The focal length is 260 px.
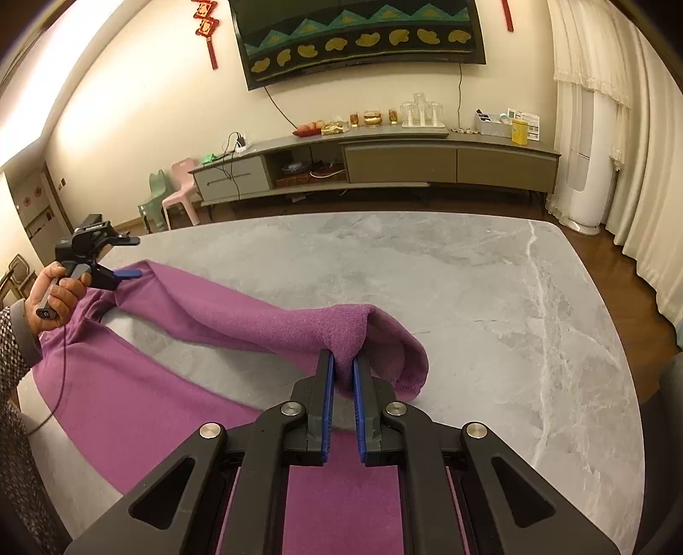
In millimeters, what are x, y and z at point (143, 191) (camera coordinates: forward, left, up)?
(2343, 2367, 1207)

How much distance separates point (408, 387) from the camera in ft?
0.554

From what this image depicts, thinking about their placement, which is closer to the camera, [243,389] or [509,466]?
[509,466]

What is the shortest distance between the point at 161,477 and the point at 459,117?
6.533 feet

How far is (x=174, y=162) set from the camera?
2035 millimetres

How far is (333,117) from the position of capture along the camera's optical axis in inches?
63.19

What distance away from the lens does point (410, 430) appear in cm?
6.6

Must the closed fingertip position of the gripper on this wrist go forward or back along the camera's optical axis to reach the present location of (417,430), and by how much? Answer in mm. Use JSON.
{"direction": "back", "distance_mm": 64}

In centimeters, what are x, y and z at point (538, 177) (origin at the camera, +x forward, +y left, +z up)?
(114.9, -119.6, 69.3)

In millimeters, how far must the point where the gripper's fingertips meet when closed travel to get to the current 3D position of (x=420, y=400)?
106

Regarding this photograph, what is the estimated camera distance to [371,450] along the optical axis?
6.4cm

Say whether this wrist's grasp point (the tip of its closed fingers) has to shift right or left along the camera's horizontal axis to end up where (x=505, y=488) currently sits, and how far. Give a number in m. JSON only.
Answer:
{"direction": "right", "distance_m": 0.044}

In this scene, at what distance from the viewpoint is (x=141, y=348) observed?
10.99 inches

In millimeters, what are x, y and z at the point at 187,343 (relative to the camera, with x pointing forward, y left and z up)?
(280, 187, -62)

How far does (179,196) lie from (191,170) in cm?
23.4

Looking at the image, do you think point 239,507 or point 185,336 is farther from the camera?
point 185,336

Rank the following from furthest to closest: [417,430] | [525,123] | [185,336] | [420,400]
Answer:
[525,123], [185,336], [420,400], [417,430]

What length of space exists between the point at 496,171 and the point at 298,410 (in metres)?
1.680

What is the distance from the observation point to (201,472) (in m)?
0.048

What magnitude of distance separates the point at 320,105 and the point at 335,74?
0.879 ft

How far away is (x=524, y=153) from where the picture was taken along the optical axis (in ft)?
3.605

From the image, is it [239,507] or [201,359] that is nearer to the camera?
[239,507]

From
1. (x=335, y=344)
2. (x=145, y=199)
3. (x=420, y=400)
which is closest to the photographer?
(x=335, y=344)

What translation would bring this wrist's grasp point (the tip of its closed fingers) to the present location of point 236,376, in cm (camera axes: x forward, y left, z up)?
(11.0, 10.5, -4.7)

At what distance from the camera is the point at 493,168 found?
48.94 inches

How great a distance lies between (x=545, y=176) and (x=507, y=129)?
0.375 m
